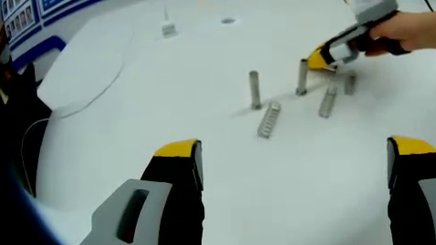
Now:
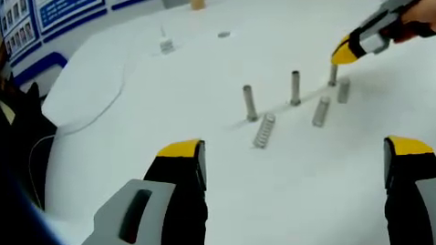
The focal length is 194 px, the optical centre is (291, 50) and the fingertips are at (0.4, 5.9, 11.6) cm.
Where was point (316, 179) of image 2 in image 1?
[321, 173]
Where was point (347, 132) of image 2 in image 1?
[353, 125]
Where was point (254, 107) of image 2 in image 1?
[258, 95]
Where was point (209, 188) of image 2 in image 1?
[206, 187]
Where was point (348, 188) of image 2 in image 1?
[353, 183]
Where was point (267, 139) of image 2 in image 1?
[272, 129]
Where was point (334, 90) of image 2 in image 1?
[341, 81]
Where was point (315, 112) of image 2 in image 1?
[321, 103]
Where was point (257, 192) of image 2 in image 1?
[260, 184]
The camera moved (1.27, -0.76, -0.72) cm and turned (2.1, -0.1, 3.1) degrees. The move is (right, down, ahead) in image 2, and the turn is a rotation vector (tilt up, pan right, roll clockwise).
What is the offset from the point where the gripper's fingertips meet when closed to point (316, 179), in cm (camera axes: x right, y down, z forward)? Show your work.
Match in image 1: (321, 173)
Lens distortion: too large to triangulate
Depth ~ 18.0 cm
Right of the camera ~ 2.8 cm
Down from the camera ~ 14.5 cm
Offset = (right, down, depth) - fingertips = (2.8, 14.5, 18.0) - (0.4, 5.9, 11.6) = (2.4, 8.6, 6.4) cm
If I closed now, would that point be between the fingertips? no
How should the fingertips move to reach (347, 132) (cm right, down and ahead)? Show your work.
Match in image 1: (353, 125)
Lens distortion: noticeable, but triangulation still works here
Without the rotation = (353, 125) rotated by (-2.1, 0.1, -3.1) degrees = (359, 130)
Shift in x = 359 - 347 = 12 px
Pixels from centre = 359 - 291 = 68 px
Depth = (focal length * move right - pixels from centre * move ahead) / shift = (194 * 1.27 - 68 * (-0.72)) / 12 = (246.38 - (-48.96)) / 12 = 295.34 / 12 = 24.6 cm
Right of the camera ~ 7.8 cm
Down from the camera ~ 11.6 cm
Offset = (right, down, depth) - fingertips = (7.8, 11.6, 24.6) - (0.4, 5.9, 11.6) = (7.4, 5.7, 13.0) cm
If I closed now, would that point be between the fingertips? no
